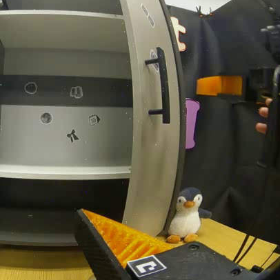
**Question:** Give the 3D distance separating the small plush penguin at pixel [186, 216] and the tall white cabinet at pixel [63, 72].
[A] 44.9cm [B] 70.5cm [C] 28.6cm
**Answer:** [B]

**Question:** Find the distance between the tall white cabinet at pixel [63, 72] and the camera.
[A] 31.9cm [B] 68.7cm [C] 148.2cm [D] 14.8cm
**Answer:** [B]

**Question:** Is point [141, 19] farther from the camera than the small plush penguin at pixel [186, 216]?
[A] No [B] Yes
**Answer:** [A]

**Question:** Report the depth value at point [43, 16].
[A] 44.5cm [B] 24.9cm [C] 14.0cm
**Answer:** [A]

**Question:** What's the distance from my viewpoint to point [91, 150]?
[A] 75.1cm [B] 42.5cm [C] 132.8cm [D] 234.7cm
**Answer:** [A]

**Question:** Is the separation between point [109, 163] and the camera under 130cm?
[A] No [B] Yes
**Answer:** [B]

